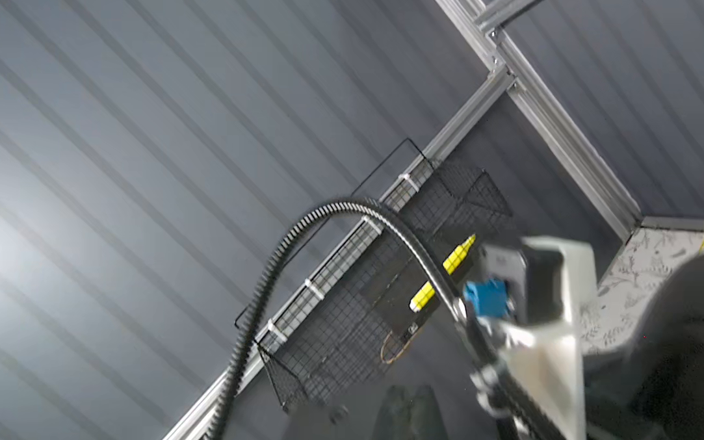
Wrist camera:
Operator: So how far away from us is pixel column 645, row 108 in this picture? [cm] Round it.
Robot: 60 cm
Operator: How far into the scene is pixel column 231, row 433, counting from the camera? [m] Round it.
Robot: 0.10 m
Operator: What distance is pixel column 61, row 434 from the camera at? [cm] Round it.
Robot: 64 cm
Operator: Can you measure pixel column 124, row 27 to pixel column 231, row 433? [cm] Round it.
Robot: 67 cm
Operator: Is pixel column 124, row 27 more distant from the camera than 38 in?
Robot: no
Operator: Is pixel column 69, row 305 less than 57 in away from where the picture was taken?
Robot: yes
